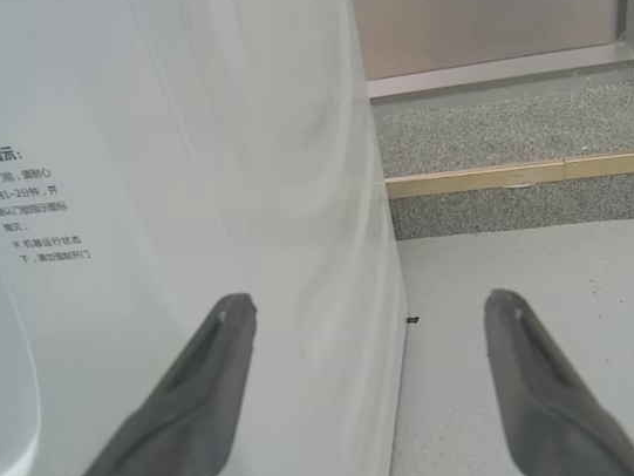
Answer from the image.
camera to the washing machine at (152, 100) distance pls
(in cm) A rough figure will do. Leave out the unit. 23
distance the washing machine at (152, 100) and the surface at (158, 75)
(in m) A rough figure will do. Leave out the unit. 0.01
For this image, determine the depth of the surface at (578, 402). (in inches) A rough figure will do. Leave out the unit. 3
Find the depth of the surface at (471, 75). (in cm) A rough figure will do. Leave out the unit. 107
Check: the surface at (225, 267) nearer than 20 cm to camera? Nope.
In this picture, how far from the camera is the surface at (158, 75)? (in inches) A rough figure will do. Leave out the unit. 9
